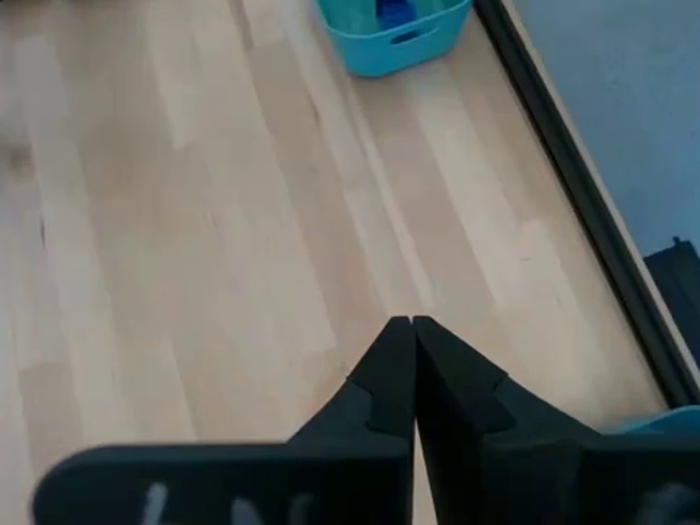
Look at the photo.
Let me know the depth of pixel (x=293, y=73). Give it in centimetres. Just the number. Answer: 48.5
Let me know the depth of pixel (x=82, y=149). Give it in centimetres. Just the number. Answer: 48.7
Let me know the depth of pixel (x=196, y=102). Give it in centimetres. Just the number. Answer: 48.7
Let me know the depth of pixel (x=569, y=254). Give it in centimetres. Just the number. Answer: 41.6
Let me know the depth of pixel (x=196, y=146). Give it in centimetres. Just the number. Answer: 47.5
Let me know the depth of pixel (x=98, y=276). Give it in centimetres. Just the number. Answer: 45.2
